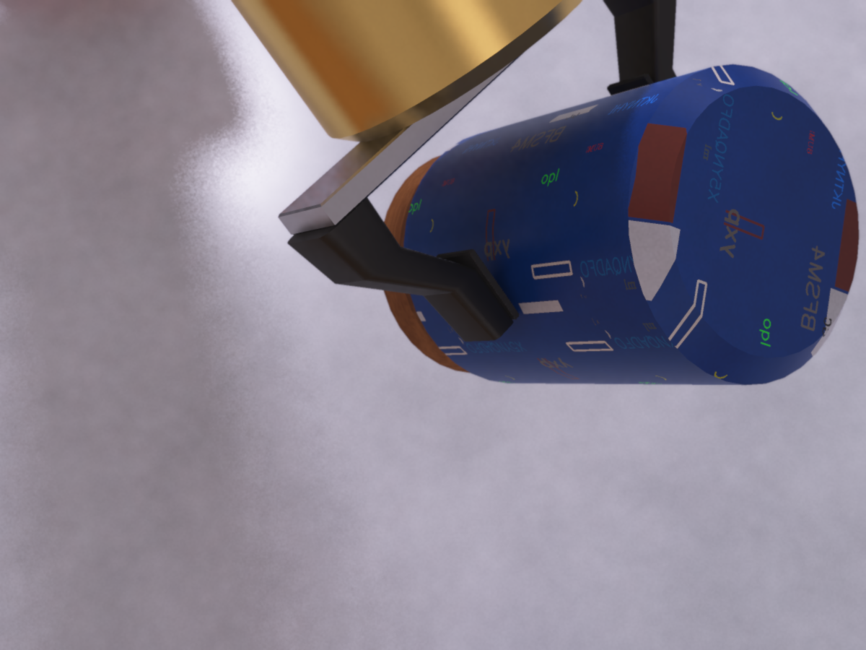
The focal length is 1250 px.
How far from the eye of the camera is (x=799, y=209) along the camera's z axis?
282 millimetres

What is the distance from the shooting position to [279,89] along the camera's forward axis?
607 mm

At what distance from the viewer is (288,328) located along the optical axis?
538 millimetres

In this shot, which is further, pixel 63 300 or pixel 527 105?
pixel 527 105

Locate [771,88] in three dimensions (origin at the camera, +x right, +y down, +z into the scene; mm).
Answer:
(75, -52, 278)

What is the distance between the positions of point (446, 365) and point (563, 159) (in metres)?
0.094

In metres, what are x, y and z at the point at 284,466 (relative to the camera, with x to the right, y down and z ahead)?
(-0.060, 0.057, 0.505)

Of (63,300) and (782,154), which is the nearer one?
(782,154)

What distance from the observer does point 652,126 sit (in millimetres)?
265

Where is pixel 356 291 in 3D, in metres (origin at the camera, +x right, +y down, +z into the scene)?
(-0.034, -0.015, 0.548)

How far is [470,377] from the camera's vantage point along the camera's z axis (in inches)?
20.71

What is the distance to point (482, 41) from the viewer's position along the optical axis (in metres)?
0.265

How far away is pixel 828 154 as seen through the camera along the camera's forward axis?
288 millimetres

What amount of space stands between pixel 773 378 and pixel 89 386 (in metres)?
0.328

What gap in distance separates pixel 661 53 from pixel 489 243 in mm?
73

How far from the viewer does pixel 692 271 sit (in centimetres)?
26.3

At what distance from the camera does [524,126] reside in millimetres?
318

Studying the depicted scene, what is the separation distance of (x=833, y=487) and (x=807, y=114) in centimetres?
25.5

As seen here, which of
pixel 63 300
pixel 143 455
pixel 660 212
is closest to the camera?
pixel 660 212

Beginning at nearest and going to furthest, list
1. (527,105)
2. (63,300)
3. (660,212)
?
(660,212) < (63,300) < (527,105)

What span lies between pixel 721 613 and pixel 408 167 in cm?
24.4

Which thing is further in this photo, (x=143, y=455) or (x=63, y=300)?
(x=63, y=300)

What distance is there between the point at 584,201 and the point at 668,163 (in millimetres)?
22
